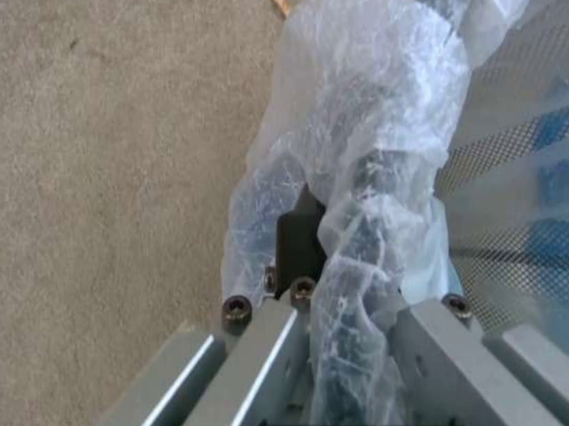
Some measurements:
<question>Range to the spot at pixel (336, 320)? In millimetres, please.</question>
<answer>That's 100mm.</answer>
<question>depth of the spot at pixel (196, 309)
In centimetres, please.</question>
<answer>It's 37.8cm away.</answer>
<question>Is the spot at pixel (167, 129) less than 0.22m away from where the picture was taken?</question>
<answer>nope</answer>
